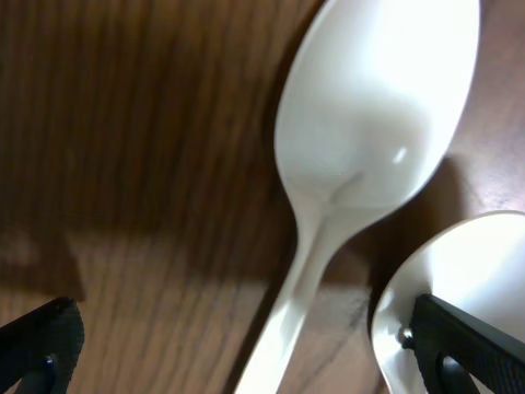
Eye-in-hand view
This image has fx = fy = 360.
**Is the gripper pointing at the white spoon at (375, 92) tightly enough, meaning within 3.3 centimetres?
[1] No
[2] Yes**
[1]

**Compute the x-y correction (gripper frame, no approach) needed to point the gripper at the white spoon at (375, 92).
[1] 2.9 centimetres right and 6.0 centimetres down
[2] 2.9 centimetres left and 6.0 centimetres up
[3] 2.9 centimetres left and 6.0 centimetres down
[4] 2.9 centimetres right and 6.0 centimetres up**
[4]

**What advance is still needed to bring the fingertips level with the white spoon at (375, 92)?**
0.6 centimetres

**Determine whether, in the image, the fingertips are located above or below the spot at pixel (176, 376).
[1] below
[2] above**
[2]

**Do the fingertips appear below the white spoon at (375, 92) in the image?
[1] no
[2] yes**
[2]

